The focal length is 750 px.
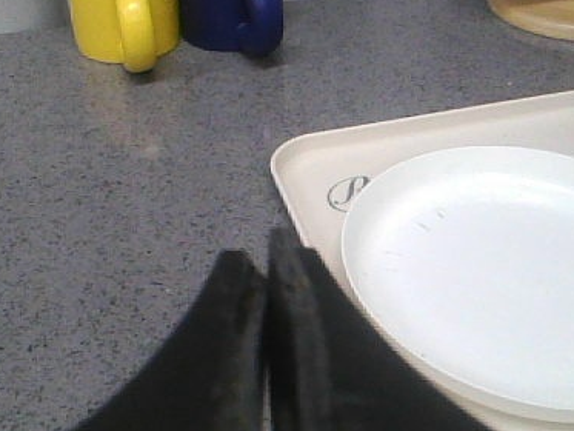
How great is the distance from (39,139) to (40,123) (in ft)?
0.068

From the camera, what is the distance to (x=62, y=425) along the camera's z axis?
1.090 feet

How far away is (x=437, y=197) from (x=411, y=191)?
0.016 m

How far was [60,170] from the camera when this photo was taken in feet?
1.570

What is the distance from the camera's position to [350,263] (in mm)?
388

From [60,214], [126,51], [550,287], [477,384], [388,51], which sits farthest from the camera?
[388,51]

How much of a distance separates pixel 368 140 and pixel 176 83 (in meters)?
0.163

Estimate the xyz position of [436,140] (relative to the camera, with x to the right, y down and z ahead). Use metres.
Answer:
(0.097, -0.049, 0.493)

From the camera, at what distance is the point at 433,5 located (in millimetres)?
666

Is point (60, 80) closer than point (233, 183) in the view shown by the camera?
No

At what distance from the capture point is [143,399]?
0.078 meters

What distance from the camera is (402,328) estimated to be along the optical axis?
36.7 centimetres

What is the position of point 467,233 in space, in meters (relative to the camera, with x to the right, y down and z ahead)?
(0.098, 0.009, 0.419)

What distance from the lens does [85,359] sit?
1.179ft

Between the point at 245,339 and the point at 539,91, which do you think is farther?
the point at 539,91

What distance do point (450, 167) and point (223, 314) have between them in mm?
368

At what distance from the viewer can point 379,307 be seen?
0.376m

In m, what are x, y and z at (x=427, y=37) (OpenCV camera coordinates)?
(0.116, -0.147, 0.617)

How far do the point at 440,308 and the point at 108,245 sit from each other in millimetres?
181

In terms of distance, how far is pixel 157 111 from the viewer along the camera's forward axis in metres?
0.534

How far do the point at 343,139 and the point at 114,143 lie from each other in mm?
153

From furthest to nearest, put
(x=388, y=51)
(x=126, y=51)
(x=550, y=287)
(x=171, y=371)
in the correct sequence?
(x=388, y=51)
(x=126, y=51)
(x=550, y=287)
(x=171, y=371)

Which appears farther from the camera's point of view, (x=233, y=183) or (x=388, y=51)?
(x=388, y=51)
